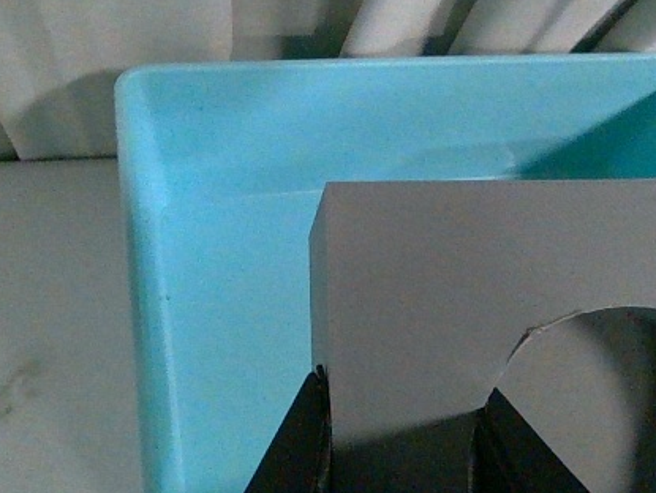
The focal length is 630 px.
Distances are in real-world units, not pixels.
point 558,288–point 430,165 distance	28.5 centimetres
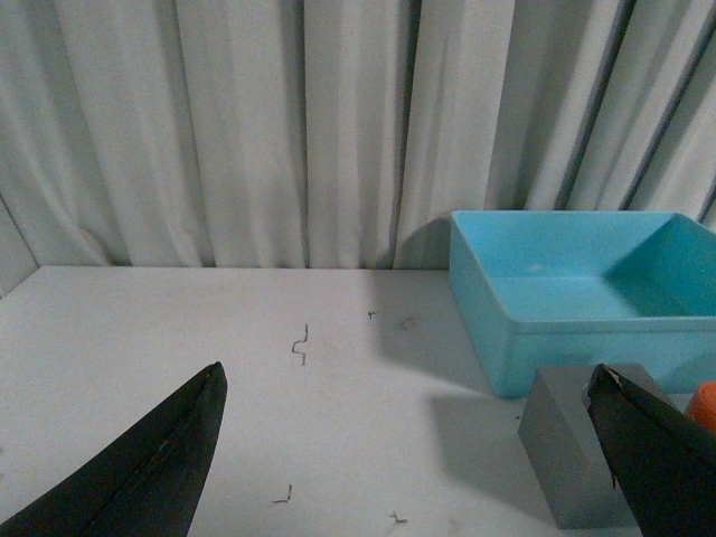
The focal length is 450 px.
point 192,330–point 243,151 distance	22.1 centimetres
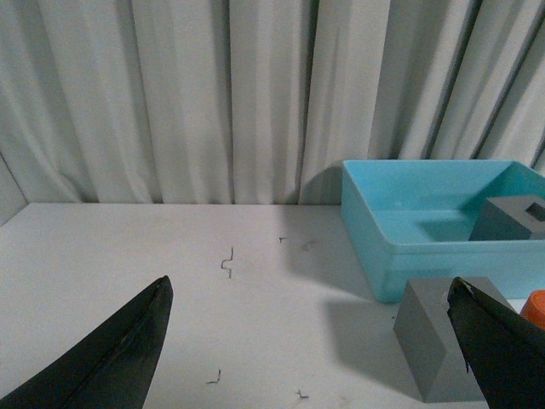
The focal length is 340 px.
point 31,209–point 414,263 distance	65.1 centimetres
